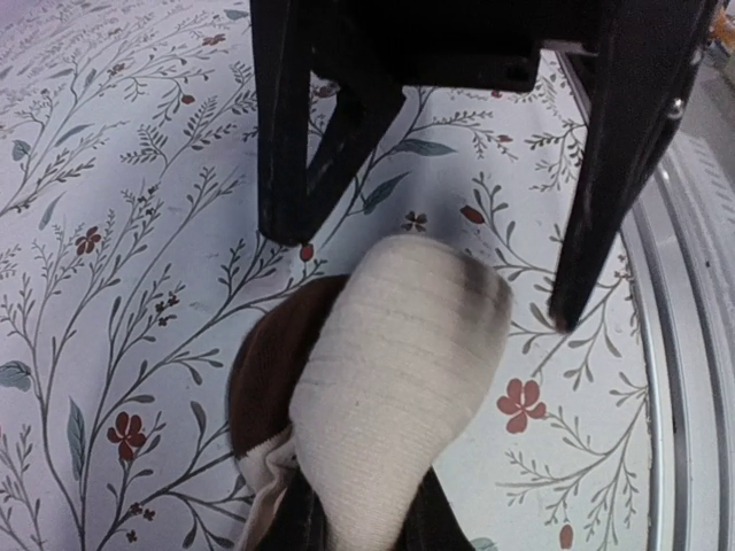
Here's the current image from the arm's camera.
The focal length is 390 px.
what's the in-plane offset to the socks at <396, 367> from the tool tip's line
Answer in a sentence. Aiming the tool tip at the socks at <396, 367> without moving forward requires 0.6 centimetres right and 3.7 centimetres up.
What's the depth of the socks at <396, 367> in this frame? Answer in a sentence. From the viewpoint of this photo, the socks at <396, 367> is 7.6 centimetres away.
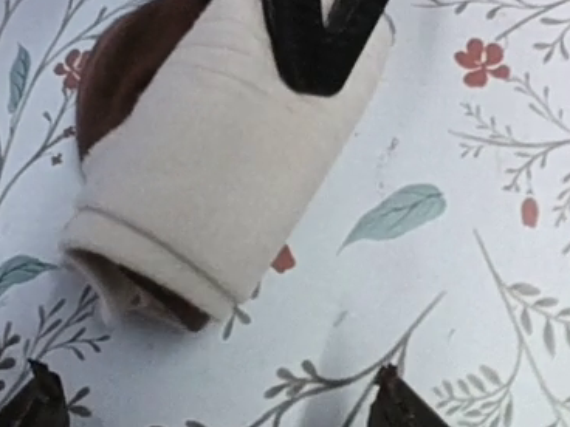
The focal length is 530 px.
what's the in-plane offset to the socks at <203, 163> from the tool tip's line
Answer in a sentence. Aiming the tool tip at the socks at <203, 163> without moving forward requires 0.2 centimetres left and 3.9 centimetres up.
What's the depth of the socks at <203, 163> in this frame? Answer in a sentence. From the viewpoint of this photo, the socks at <203, 163> is 10.2 centimetres away.
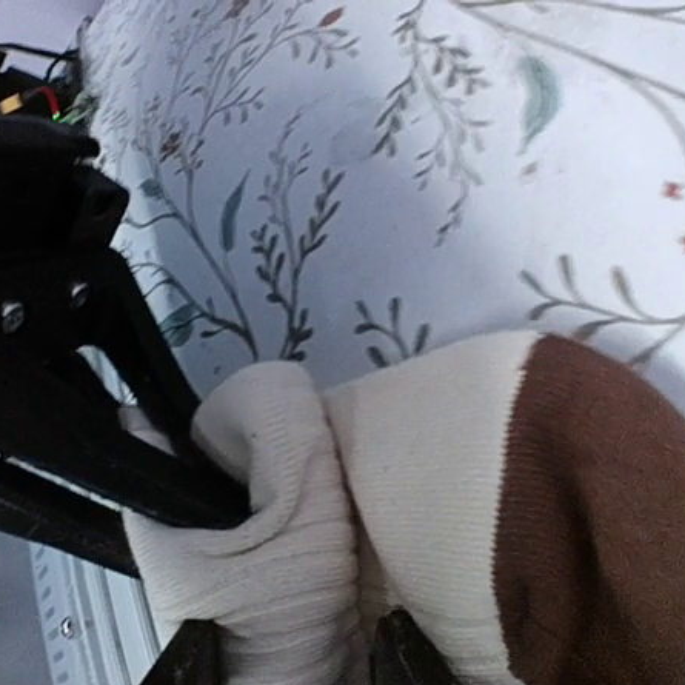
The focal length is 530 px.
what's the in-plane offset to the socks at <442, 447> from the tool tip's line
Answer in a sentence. Aiming the tool tip at the socks at <442, 447> without moving forward requires 2.3 centimetres right and 4.2 centimetres up.
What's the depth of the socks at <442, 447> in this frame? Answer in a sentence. From the viewpoint of this photo, the socks at <442, 447> is 8.0 centimetres away.
